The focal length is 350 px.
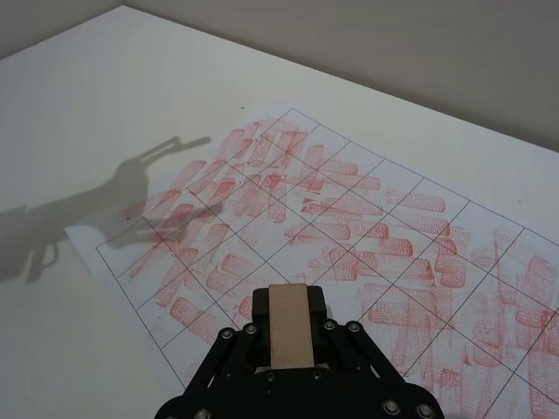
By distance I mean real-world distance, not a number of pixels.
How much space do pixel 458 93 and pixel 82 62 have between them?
1.516 ft

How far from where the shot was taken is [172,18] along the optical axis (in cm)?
49.5

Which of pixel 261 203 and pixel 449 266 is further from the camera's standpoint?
pixel 261 203

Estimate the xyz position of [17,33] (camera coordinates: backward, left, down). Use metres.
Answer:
(-0.530, 0.404, -0.274)

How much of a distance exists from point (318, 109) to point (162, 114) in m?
0.16

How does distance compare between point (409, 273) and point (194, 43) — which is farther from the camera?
point (194, 43)

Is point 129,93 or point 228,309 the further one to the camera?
point 129,93

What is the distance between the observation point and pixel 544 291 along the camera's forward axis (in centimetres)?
17.2

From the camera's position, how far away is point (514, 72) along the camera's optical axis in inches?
8.52

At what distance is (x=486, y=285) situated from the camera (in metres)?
0.18

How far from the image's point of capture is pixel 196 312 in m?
0.20

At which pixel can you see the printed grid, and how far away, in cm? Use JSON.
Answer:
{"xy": [366, 182], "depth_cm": 23.9}

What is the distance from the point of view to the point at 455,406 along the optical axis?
151 mm

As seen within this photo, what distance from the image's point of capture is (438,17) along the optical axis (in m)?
0.23

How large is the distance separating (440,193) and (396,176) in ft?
0.10

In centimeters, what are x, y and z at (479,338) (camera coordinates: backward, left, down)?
(-16.5, -9.8, 6.2)

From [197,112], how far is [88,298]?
7.67 inches

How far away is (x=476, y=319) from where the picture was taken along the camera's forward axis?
171 mm
